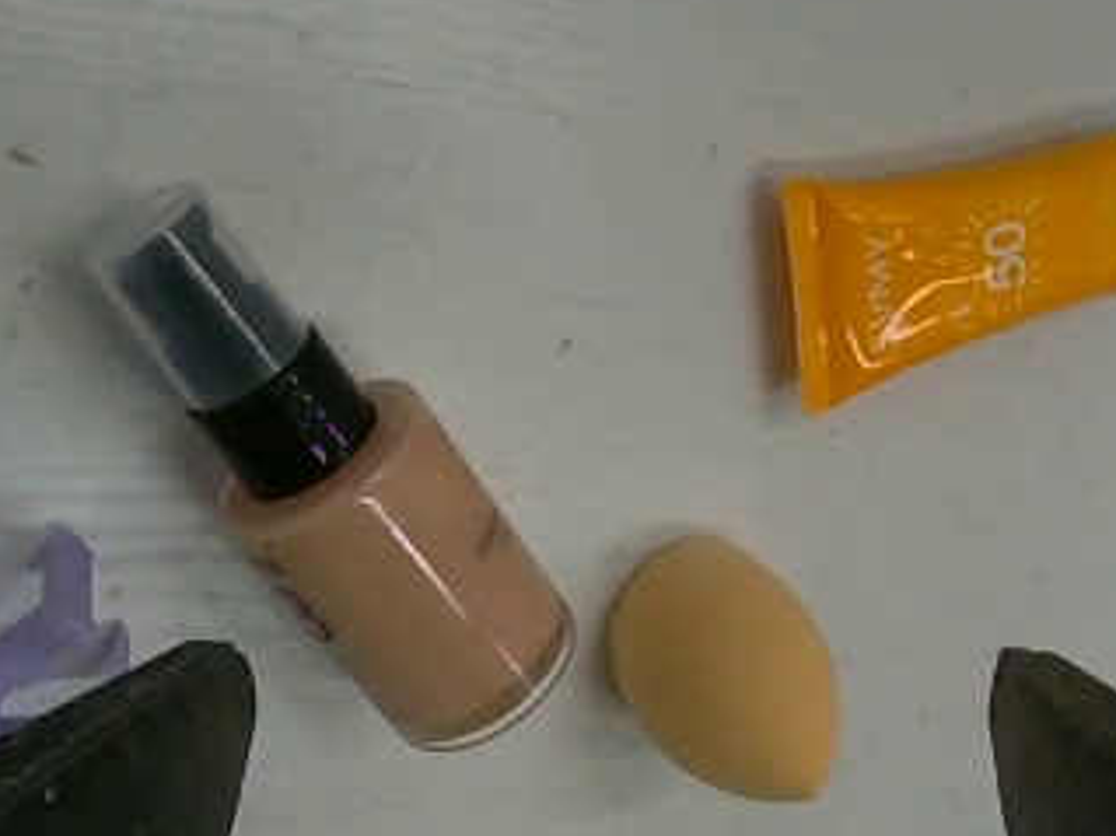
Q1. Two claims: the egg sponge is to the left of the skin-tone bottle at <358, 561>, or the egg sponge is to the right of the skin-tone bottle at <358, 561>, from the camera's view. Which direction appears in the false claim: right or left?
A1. left

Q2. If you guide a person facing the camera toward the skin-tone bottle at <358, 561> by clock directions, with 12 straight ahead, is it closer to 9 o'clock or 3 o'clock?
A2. 3 o'clock

